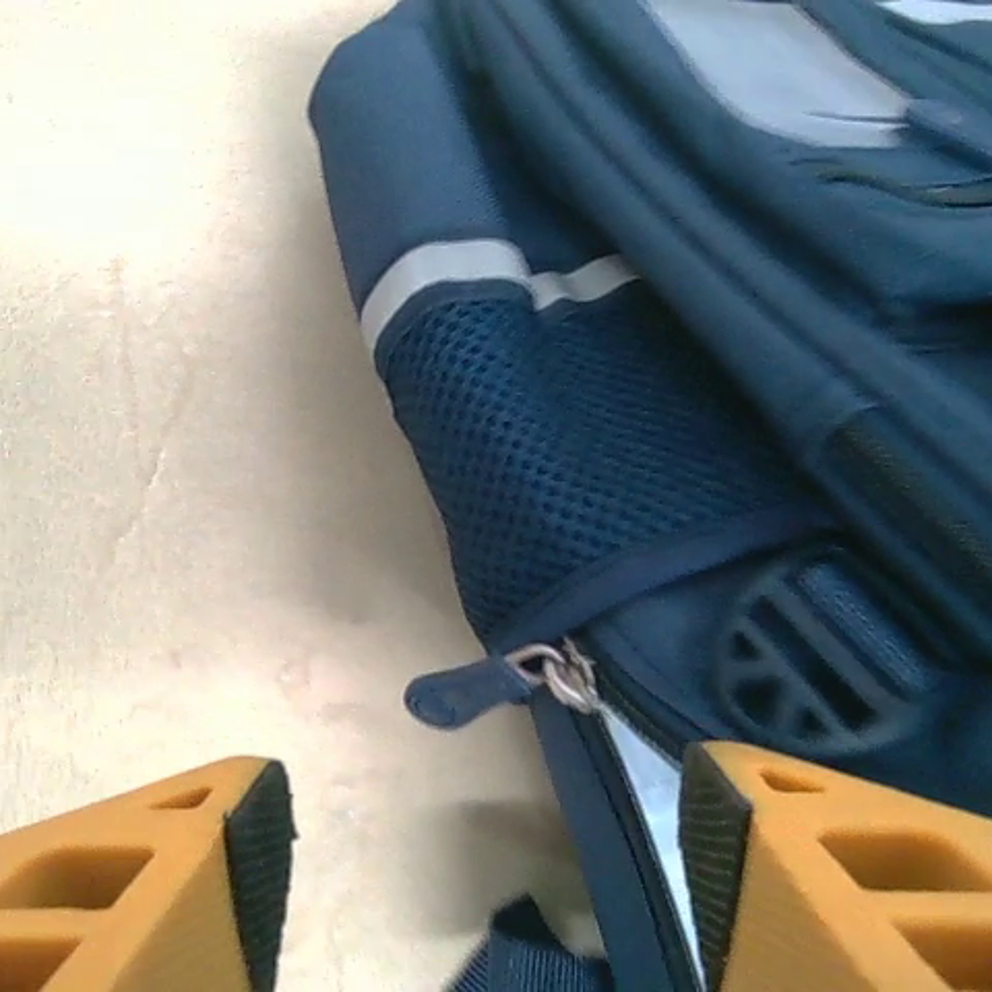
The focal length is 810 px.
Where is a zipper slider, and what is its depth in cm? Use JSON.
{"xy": [453, 697], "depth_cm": 15.8}
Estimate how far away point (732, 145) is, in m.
0.17
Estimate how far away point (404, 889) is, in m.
0.19
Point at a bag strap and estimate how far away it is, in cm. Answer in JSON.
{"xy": [523, 955], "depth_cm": 19.1}
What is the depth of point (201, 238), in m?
0.22
